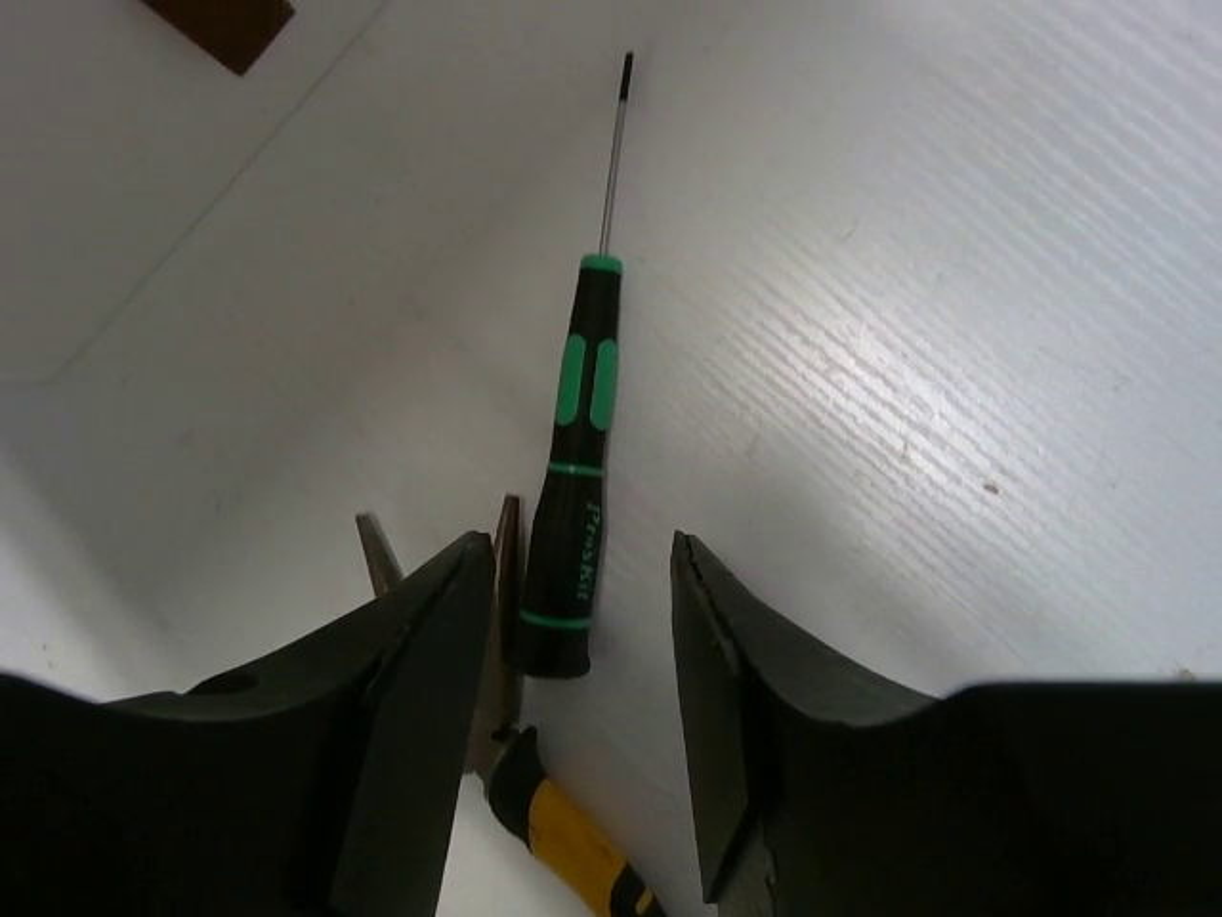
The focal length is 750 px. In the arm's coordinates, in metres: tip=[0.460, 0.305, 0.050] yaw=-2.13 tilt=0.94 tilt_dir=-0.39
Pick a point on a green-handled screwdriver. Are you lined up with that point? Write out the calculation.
Green-handled screwdriver: pixel (548, 640)
Where the gripper would land if it went straight down: (616, 543)
Error right in the image ≈ -0.012 m
Error up in the image ≈ -0.022 m
Image right, in the arm's axes = (cos(yaw), sin(yaw)) = (cos(-2.13), sin(-2.13)) = (-0.531, -0.848)
Image up, in the arm's axes = (-sin(yaw), cos(yaw)) = (0.848, -0.531)
Move = error right × image right + error up × image up = -0.012 × (-0.531, -0.848) + (-0.022) × (0.848, -0.531) = (-0.012, 0.022) m
Goal = tip + move = (0.460, 0.305) + (-0.012, 0.022) = (0.448, 0.327) m
Distance to move = √((-0.012)² + 0.022²) = 0.025 m
Lined up (within 0.02 m)? 0.025 ≥ 0.02, so no
